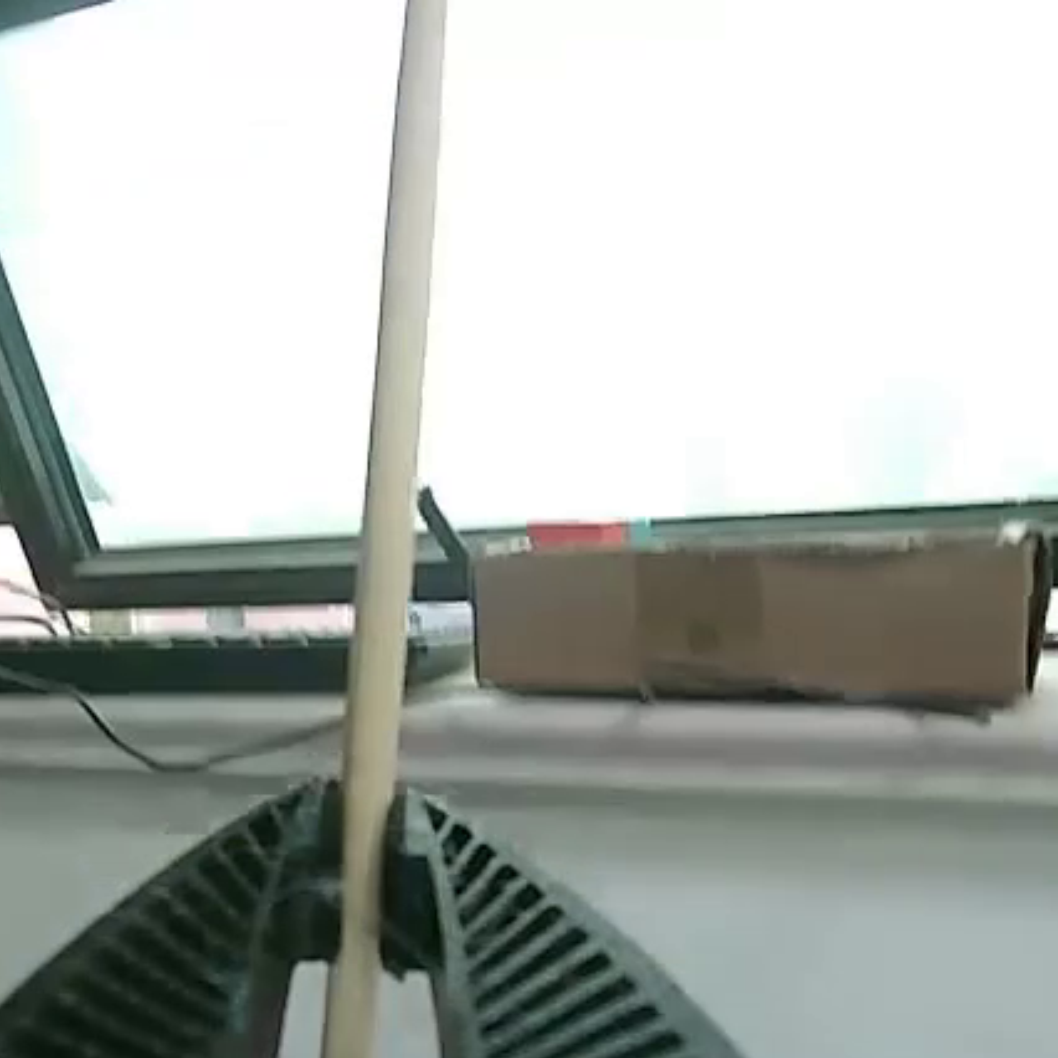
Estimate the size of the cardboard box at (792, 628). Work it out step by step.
True size ≈ 18.7 cm
Edges: (474, 640), (1045, 619)
Size in pixels = √((1045 − 474)² + (640 − 619)²) = 571 px
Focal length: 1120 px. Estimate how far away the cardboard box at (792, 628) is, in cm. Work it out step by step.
Depth = focal length × true size ÷ size in pixels = 1120 × 18.7 ÷ 571 = 36.7 cm
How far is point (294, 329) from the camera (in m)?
0.850
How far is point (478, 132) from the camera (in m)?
0.752
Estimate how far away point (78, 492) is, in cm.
94.7
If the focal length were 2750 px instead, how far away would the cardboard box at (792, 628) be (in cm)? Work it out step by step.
Depth = focal length × true size ÷ size in pixels = 2750 × 18.7 ÷ 571 = 90.1 cm
